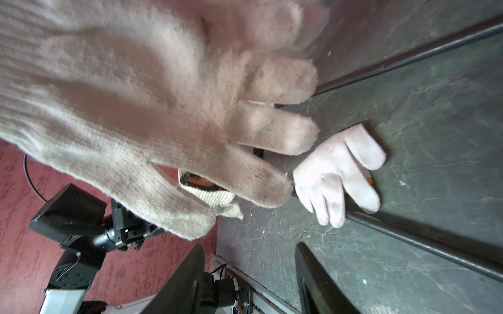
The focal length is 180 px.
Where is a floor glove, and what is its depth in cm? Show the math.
Position in the image: (340, 174)
Opposite edges: (309, 211), (382, 149)
Span in pixels = sqrt((382 - 309)^2 + (211 - 149)^2) = 96 px
Actual span: about 13.2 cm
Distance from the camera = focal length * actual span / span in pixels = 180 * 13.2 / 96 = 24.8 cm
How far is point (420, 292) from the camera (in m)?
0.18
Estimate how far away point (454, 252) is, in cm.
16.1
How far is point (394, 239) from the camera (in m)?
0.20
